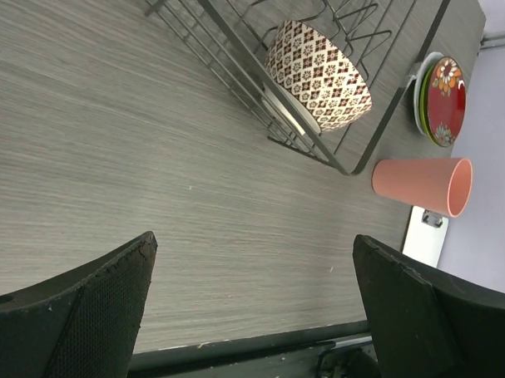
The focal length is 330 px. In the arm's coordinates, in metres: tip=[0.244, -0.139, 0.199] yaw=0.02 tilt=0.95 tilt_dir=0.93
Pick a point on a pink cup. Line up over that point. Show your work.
Pink cup: pixel (433, 184)
Where the gripper would land: (123, 192)
Gap right in the picture ~ 0.386 m
Gap up in the picture ~ -0.017 m (as if seen from straight overhead; perspective puts the point's pixel above the landing spot)
Picture right, in the arm's axes = (cos(yaw), sin(yaw)) = (cos(0.02), sin(0.02)) = (1.000, 0.020)
Picture up, in the arm's axes = (-sin(yaw), cos(yaw)) = (-0.020, 1.000)
Move = gap right * picture right + gap up * picture up = 0.386 * (1.000, 0.020) + (-0.017) * (-0.020, 1.000) = (0.386, -0.009) m
Target = tip + move = (0.244, -0.139) + (0.386, -0.009) = (0.630, -0.148) m
Length of the move = sqrt(0.386**2 + (-0.009)**2) = 0.386 m
Already lined up (within 0.02 m)? 0.386 >= 0.02, so no
